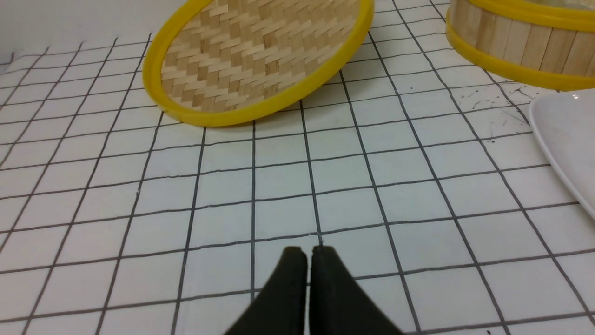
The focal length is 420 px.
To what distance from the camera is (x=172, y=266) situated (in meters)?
0.29

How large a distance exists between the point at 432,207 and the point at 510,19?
0.678ft

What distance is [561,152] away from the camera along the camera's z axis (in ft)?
1.05

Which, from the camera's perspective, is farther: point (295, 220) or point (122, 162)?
point (122, 162)

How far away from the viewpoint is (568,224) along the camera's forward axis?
0.28 metres

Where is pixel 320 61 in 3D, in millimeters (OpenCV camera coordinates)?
(19, -105, 395)

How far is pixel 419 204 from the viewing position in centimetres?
30.6

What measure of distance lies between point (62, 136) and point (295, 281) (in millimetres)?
402

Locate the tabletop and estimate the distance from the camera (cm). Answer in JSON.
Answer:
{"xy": [326, 186], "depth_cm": 32.9}

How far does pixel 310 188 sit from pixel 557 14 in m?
0.26

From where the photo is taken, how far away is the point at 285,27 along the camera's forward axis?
18.71 inches

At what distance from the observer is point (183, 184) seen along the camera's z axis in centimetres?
34.7

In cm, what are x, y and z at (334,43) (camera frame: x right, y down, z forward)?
(3.4, -12.5, 40.4)

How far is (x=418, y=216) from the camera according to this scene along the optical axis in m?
0.30

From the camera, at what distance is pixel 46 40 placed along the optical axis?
57.3cm

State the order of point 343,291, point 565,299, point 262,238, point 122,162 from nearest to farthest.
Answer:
1. point 343,291
2. point 565,299
3. point 262,238
4. point 122,162

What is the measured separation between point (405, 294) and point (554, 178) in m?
0.15

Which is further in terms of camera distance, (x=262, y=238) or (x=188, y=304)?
(x=262, y=238)
